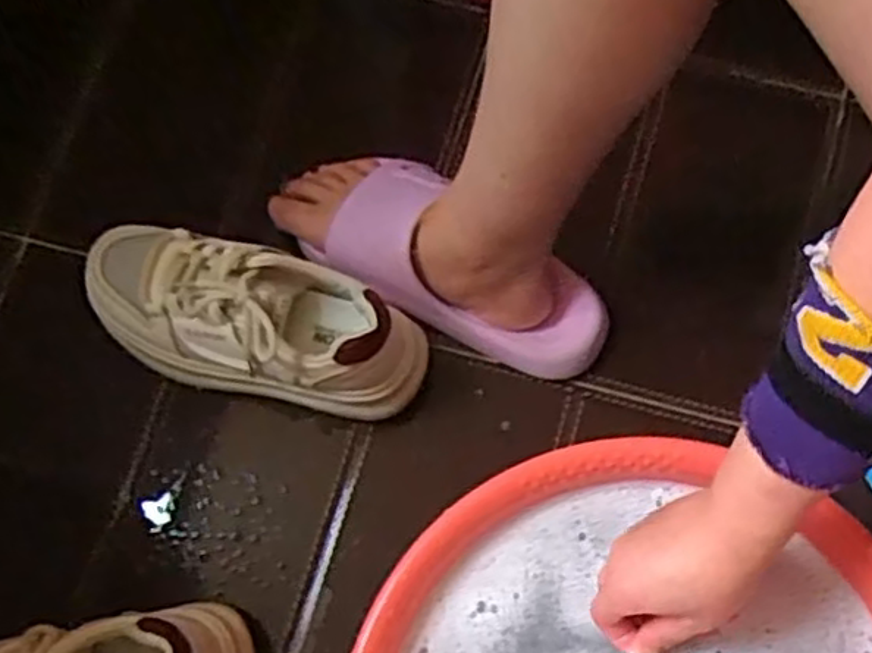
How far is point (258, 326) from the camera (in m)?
0.604
